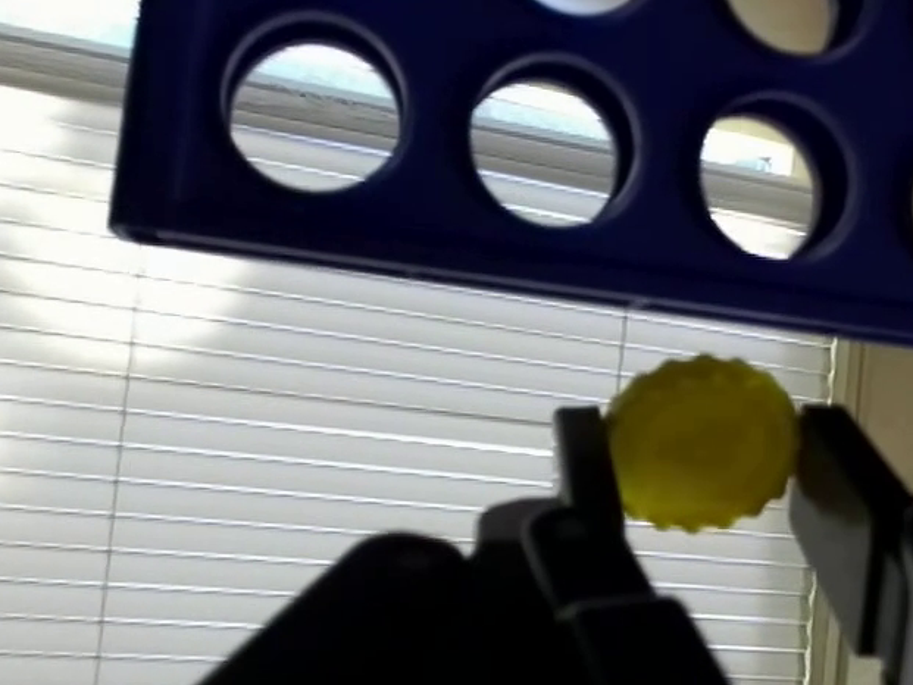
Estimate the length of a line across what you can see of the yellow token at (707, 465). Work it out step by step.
Physical size ≈ 2.5 cm
Edges: (690, 359), (718, 527)
Size in the image = √((718 − 690)² + (527 − 359)²) = 170 px
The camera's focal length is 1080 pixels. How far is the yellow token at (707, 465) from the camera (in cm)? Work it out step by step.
Depth = focal length × physical size / size in the image = 1080 × 2.5 / 170 = 15.9 cm
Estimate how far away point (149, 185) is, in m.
0.148
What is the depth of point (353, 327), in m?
0.721
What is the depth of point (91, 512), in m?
0.662
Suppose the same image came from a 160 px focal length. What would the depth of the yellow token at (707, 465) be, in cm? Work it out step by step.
Depth = focal length × physical size / size in the image = 160 × 2.5 / 170 = 2.4 cm
